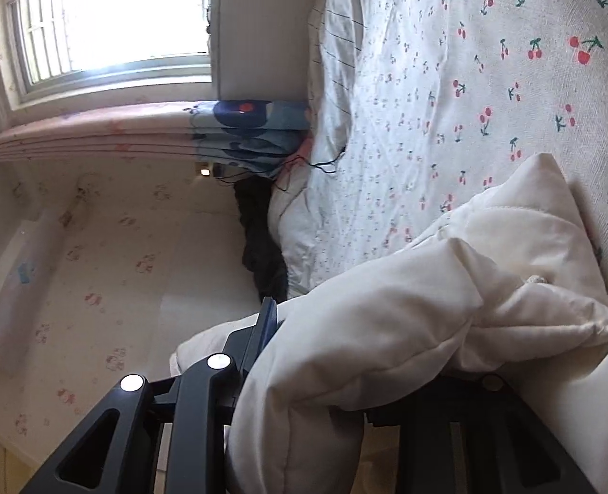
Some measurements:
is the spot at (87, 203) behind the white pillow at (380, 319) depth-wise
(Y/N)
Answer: Y
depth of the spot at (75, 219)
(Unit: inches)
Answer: Estimated at 61.3 in.
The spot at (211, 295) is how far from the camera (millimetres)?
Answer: Somewhere near 1281 mm.
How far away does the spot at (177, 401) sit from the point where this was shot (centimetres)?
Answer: That's 6.4 cm.
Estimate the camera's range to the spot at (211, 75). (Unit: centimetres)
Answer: That's 92.8 cm.
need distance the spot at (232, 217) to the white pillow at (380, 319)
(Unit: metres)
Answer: Estimated: 1.526 m.
